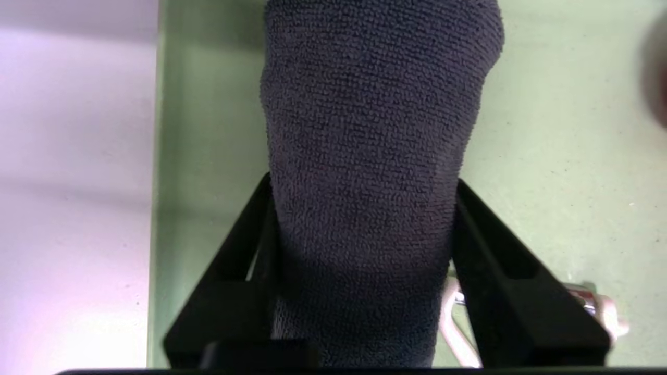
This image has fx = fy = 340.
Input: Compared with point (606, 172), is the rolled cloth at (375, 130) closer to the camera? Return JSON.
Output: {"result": true}
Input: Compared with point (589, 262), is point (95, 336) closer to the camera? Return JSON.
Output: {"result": false}
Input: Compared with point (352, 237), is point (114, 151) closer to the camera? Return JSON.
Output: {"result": false}
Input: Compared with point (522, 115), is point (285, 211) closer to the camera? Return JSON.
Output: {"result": true}
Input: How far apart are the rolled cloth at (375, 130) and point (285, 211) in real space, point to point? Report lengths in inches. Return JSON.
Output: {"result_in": 1.4}
